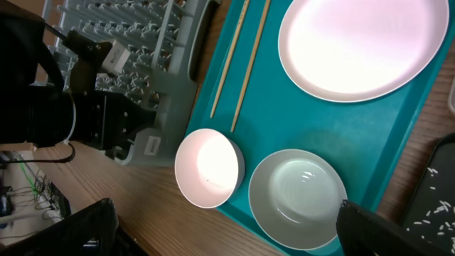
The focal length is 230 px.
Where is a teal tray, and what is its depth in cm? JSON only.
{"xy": [356, 134], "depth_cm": 29.6}
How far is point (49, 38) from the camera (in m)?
0.612
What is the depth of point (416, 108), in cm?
25.9
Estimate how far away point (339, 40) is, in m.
0.316
